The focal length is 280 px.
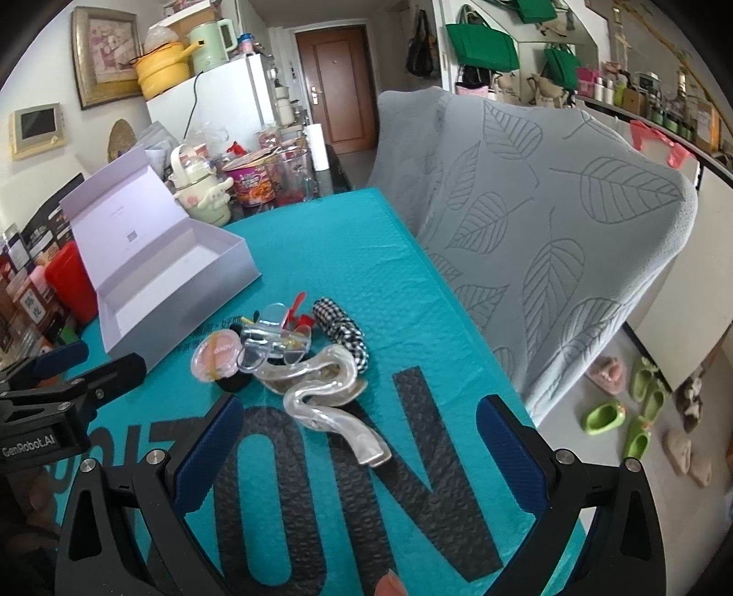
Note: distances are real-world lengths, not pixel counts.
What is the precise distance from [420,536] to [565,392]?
0.27m

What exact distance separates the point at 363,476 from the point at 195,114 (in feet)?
4.01

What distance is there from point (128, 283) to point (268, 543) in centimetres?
45.8

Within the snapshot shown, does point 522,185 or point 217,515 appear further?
point 522,185

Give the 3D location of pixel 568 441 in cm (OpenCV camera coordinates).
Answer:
(76.9, 47.3, 75.4)

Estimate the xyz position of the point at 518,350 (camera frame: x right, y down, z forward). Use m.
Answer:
(0.209, 0.049, 0.329)

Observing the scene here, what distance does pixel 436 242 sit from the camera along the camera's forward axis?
48.7 cm

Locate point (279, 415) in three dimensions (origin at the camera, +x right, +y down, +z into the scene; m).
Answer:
(-0.065, 0.083, 0.213)

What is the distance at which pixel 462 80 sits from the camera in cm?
125.6

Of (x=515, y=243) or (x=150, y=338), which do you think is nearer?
(x=150, y=338)

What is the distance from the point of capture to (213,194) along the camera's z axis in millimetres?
436

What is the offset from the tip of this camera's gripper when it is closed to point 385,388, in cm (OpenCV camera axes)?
(1.9, 2.3, 8.9)

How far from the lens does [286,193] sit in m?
0.46

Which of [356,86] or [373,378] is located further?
[356,86]

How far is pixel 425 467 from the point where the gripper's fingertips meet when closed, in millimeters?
89

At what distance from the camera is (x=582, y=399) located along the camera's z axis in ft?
2.76

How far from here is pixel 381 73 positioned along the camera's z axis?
253.2 centimetres

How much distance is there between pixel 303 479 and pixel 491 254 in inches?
14.49

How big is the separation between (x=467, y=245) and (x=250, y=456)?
16.03 inches

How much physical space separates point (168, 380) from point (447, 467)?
0.28m

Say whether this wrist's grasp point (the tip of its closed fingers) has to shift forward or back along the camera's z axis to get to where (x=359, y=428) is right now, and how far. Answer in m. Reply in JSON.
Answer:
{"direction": "forward", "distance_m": 0.034}

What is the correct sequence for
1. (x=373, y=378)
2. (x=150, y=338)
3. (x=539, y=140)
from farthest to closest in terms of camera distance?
(x=539, y=140) > (x=150, y=338) > (x=373, y=378)

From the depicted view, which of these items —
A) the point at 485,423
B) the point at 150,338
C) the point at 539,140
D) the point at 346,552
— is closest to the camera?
the point at 485,423

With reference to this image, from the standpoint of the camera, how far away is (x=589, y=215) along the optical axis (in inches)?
8.89

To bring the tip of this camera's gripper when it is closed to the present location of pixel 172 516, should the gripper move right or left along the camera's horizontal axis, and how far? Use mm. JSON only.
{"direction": "left", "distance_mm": 44}

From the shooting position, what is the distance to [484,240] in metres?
0.39

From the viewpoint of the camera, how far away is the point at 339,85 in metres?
2.81
